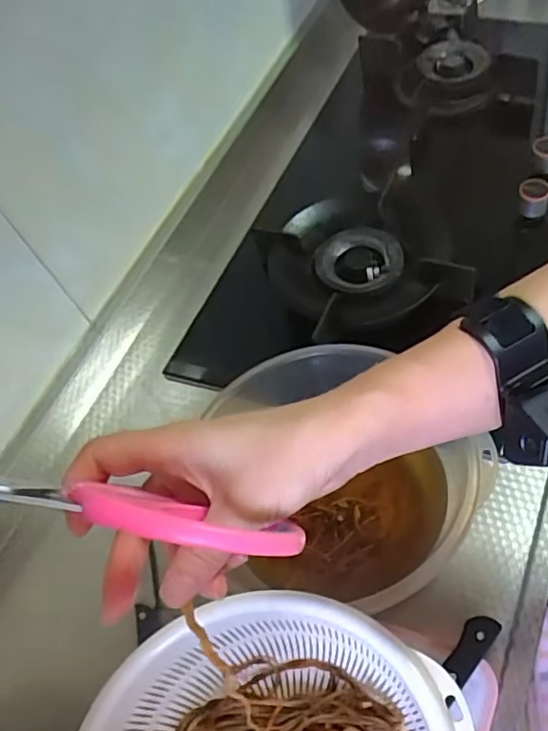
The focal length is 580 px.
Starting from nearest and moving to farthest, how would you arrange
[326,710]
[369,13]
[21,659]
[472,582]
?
[326,710] < [472,582] < [21,659] < [369,13]

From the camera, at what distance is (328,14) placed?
3.569 feet

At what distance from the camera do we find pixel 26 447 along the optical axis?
736 mm

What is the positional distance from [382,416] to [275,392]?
0.351m

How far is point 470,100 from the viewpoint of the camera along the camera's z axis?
892mm

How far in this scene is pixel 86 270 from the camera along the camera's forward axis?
774 mm

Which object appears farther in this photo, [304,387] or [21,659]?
[21,659]

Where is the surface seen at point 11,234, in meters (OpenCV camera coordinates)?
(-0.254, -0.120, 0.695)

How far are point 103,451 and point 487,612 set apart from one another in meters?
0.409

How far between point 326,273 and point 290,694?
49.2 cm

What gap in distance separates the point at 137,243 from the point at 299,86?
0.400m

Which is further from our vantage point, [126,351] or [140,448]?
[126,351]

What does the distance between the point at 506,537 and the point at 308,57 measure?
32.51 inches

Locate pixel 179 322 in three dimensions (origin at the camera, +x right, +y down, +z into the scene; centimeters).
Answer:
(-11.7, -4.7, 85.8)

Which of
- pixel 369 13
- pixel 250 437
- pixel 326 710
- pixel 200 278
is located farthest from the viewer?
pixel 369 13

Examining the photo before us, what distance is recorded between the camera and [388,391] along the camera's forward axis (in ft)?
0.875

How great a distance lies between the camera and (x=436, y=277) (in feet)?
2.283

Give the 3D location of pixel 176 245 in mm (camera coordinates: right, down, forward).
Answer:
(-118, -149, 868)

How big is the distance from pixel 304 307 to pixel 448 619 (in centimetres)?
39.3

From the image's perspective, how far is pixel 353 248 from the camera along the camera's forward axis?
2.511 feet

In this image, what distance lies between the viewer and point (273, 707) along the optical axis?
44.3 cm

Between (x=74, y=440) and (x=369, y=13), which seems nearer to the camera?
(x=74, y=440)

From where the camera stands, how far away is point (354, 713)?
41.7 cm
